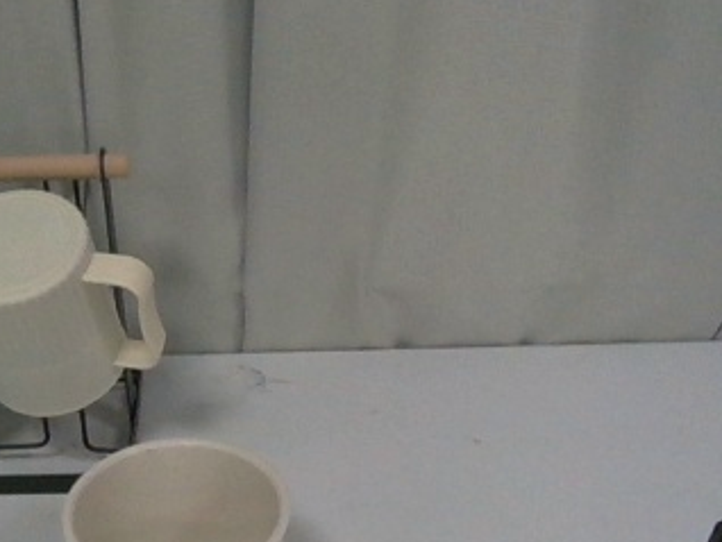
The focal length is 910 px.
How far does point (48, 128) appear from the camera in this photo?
0.52 meters

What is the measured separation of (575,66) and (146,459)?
339mm

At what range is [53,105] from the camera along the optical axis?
0.51 meters

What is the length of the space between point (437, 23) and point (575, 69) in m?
0.09

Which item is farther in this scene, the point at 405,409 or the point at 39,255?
the point at 405,409

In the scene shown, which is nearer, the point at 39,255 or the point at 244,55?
the point at 39,255

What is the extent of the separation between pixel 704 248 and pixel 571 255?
87 millimetres

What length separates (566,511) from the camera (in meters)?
0.52

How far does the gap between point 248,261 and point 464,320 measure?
0.16 m

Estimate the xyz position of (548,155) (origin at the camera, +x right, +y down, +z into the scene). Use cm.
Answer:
(11.2, -7.0, 58.7)

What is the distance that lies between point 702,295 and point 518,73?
0.22m

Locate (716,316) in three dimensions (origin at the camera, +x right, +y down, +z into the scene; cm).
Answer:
(24.7, 3.4, 67.9)

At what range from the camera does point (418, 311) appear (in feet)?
2.12

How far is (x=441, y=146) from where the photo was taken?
0.57 m

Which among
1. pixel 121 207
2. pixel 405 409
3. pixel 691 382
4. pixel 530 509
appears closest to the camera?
pixel 530 509

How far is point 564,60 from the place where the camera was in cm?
55.7

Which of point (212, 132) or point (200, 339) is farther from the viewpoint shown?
point (200, 339)

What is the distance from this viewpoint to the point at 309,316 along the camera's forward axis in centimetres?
63.3

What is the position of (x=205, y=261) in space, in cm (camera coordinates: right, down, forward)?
(-10.3, -0.6, 59.2)

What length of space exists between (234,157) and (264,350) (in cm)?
15.7

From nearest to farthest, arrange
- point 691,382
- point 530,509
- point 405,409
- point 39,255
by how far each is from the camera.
point 39,255 < point 530,509 < point 405,409 < point 691,382

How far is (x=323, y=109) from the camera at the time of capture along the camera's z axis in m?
0.54

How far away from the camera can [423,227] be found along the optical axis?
1.980 feet
